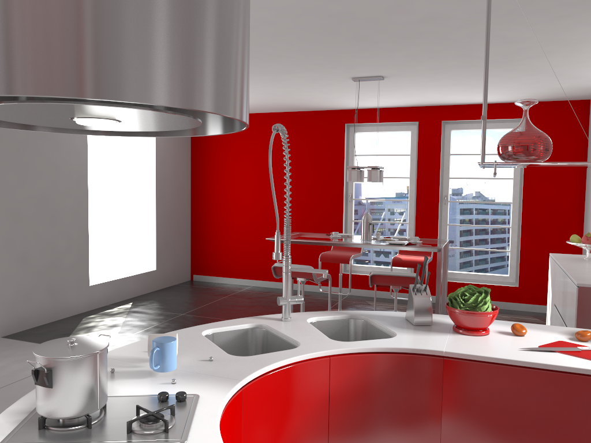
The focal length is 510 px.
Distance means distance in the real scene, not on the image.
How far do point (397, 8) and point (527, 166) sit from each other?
138 cm

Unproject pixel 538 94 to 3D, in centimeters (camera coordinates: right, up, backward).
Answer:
(275, 144, -578)

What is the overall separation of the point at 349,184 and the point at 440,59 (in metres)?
3.13

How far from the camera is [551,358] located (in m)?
1.96

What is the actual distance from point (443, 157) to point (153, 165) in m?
4.00

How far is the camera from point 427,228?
22.3ft

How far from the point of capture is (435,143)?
6.71m

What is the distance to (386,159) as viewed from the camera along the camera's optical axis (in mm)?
7076

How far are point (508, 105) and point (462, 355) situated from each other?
5.19 meters

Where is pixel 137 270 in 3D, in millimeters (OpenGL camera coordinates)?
(-2241, -693, -7268)

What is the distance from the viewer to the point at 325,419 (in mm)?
2028

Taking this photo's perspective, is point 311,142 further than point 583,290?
Yes

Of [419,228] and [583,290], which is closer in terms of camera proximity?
[583,290]

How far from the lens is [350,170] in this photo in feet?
16.4

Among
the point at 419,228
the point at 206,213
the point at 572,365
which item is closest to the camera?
the point at 572,365

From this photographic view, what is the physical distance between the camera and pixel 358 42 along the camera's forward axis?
3.81m

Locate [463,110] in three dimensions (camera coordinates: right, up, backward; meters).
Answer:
(2.15, 1.42, -6.56)

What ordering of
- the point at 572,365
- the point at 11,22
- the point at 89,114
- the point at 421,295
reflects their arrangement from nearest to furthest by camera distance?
the point at 11,22
the point at 89,114
the point at 572,365
the point at 421,295

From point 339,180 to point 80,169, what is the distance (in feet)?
11.0

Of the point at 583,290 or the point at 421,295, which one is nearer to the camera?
the point at 421,295

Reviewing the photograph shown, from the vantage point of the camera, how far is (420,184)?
6.81 metres

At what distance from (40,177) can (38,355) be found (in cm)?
463

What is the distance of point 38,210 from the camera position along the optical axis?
5387 mm
